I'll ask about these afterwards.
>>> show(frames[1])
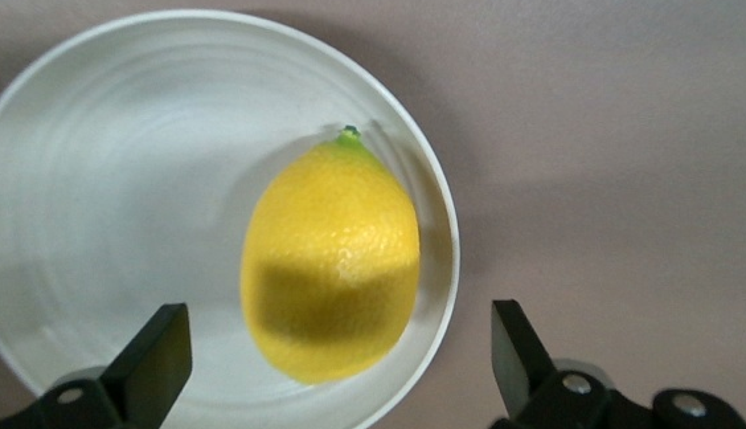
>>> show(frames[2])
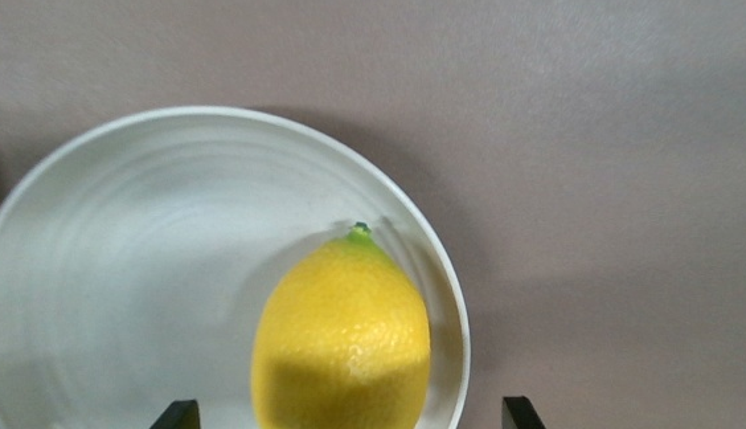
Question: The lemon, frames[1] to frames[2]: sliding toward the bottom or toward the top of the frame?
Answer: Toward the bottom

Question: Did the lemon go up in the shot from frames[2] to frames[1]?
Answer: Yes

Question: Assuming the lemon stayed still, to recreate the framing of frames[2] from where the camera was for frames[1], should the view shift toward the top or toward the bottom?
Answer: Toward the top

